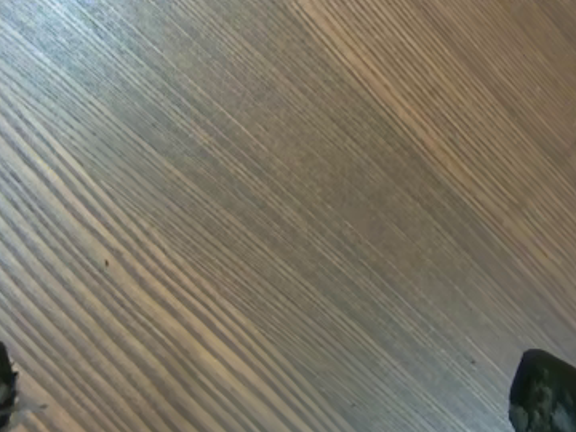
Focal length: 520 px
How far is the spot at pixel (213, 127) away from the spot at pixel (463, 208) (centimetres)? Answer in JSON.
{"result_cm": 13.3}
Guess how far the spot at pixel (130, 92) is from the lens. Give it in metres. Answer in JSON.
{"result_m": 0.233}
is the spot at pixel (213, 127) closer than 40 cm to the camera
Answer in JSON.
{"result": true}
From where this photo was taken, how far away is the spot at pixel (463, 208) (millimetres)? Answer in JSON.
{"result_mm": 269}
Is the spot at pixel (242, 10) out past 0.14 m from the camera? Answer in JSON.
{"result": true}
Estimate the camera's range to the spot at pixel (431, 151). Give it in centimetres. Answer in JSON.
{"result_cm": 26.3}
